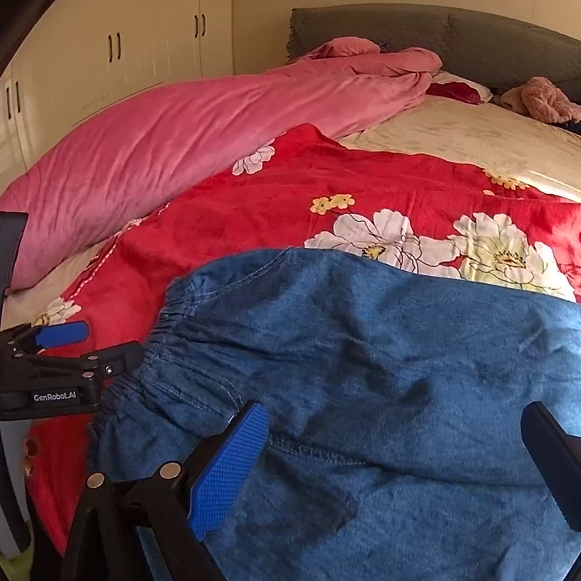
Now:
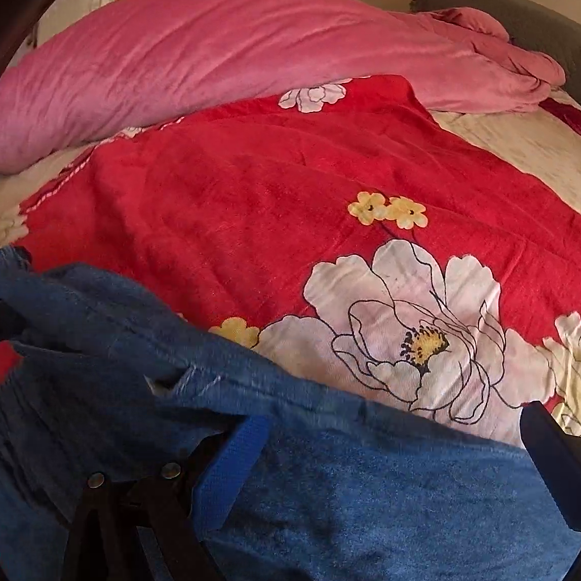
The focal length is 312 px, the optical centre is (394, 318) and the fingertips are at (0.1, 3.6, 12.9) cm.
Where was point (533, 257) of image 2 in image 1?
[422, 196]
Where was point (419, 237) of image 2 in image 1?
[353, 210]
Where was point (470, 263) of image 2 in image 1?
[386, 212]
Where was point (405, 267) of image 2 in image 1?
[351, 227]
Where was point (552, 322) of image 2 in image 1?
[451, 226]
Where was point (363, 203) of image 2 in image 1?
[317, 204]
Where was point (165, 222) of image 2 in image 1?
[207, 254]
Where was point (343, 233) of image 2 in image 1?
[312, 222]
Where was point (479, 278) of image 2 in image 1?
[394, 218]
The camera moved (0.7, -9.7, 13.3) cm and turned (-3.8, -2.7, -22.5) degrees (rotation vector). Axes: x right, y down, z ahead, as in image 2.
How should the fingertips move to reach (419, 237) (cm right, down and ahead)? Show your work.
Same point in image 1: (353, 210)
Lens distortion: too large to triangulate
Estimated depth ≈ 18.8 cm
Right of the camera = (x - centre x) * depth / focal length = (419 - 394) * 18.8 / 312 = 1.5 cm
Down from the camera = (y - centre y) * depth / focal length = (237 - 318) * 18.8 / 312 = -4.9 cm
Offset = (right, down, depth) - fingertips = (1.5, -4.9, 18.8) - (0.1, 3.6, 12.9) = (1.4, -8.5, 5.9) cm
If I closed now, would that point be between the fingertips? no
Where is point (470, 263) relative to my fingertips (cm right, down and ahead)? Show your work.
Same point in image 1: (386, 212)
Lens distortion: too large to triangulate
Estimated depth ≈ 19.5 cm
Right of the camera ≈ 4.9 cm
Down from the camera ≈ -3.5 cm
Offset = (right, down, depth) - fingertips = (4.9, -3.5, 19.5) - (0.1, 3.6, 12.9) = (4.8, -7.1, 6.6) cm
If I closed now, would that point be between the fingertips? no
